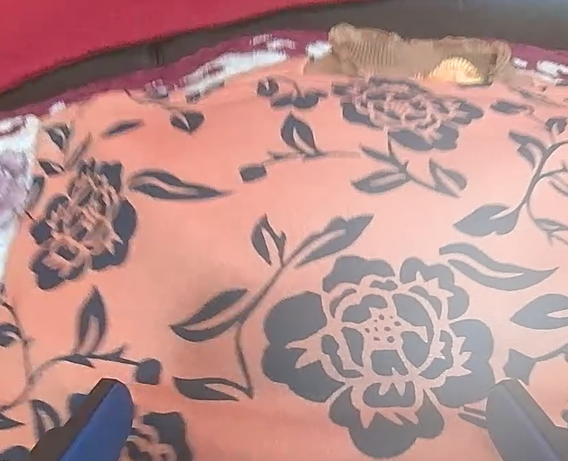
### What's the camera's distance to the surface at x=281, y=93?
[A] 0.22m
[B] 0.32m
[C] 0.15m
A

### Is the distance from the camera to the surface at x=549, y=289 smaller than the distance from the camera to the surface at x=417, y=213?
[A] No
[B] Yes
B

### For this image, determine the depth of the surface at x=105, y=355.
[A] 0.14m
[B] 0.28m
A

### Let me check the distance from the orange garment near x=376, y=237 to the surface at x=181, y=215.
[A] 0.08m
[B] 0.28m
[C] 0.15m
A

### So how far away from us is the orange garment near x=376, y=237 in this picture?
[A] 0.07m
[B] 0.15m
B

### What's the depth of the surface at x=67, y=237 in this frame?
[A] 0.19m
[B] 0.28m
A

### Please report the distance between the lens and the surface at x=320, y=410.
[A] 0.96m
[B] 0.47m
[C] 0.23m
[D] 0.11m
D

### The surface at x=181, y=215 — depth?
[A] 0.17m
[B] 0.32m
A

